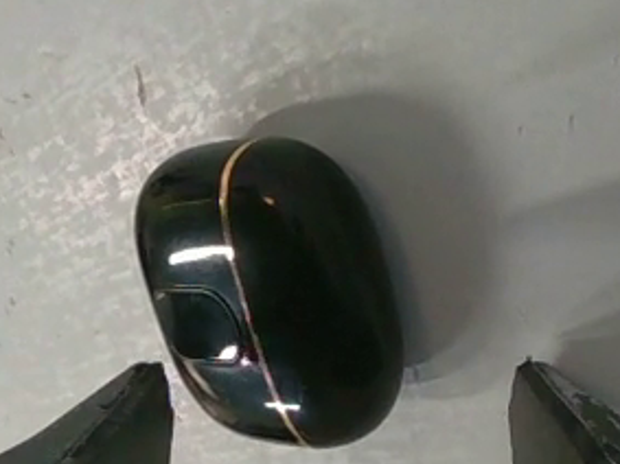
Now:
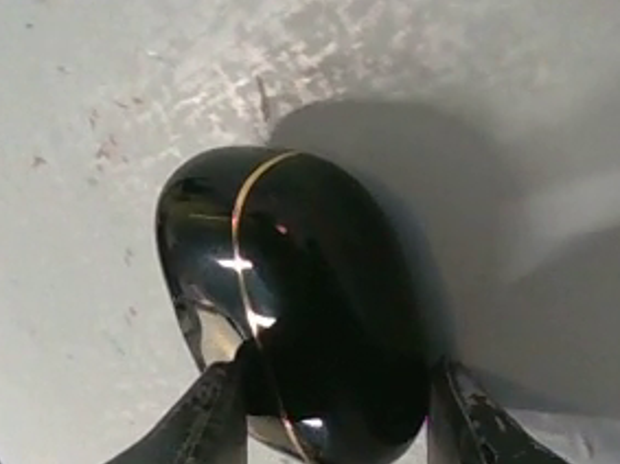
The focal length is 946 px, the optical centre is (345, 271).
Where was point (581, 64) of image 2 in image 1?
[394, 38]
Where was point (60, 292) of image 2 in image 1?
out of view
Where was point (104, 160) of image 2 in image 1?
out of view
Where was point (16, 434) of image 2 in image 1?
out of view
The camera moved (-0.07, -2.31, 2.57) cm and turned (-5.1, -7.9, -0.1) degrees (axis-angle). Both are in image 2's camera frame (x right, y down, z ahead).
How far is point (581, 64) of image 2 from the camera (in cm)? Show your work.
Same point in image 1: (394, 38)
Lens distortion: small
Corrected for the turn = (394, 38) rotated by (5.1, 7.9, 0.1) degrees = (530, -58)
Parallax in y = -58 - 64 = -122 px
Pixels from centre = -58 - 271 = -329 px
Depth = (focal length × move down - pixels from centre × move ahead) / parallax = (946 × (-2.31) - (-329) × 2.57) / (-122) = (-2185.26 - (-845.53)) / (-122) = -1339.73 / (-122) = 11.0 cm
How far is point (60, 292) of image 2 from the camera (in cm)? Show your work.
Same point in image 1: out of view, so can't triangulate
Depth ≈ 24.0 cm
